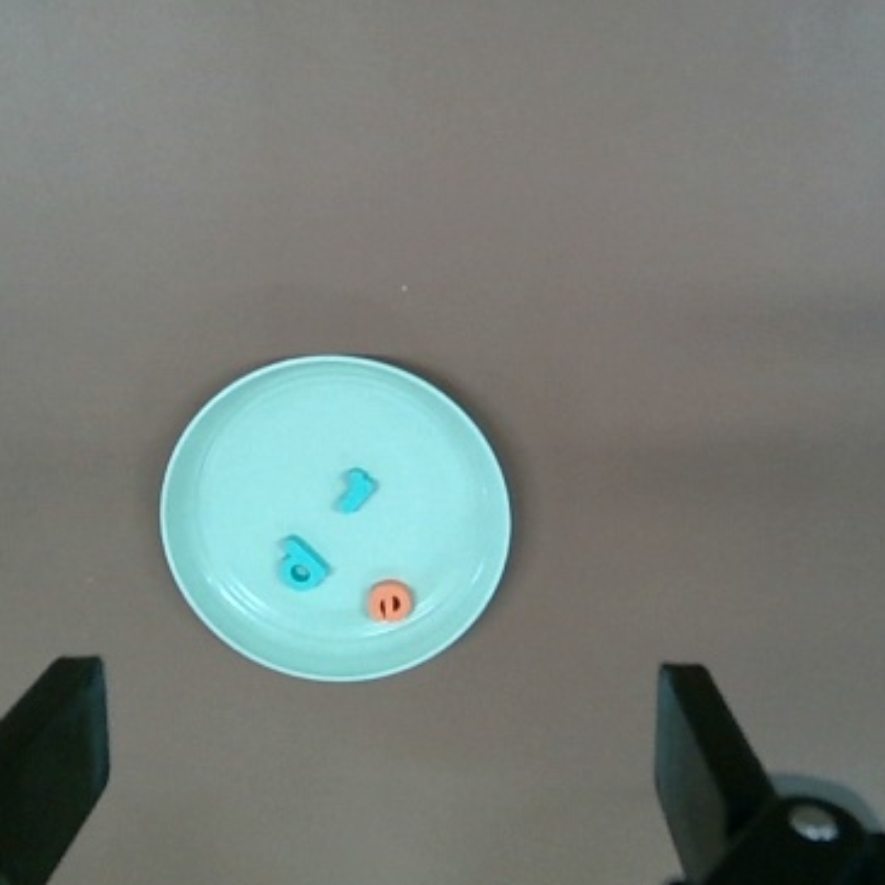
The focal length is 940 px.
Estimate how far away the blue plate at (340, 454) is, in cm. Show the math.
Physical size ≈ 19.8 cm
Edges: (163, 518), (510, 518)
Size in the image = 510 − 163 = 347 px
Depth = focal length × physical size / size in the image = 940 × 19.8 / 347 = 53.6 cm
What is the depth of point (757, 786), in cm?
11.5
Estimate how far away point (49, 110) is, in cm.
50.7
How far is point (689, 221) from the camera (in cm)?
51.6
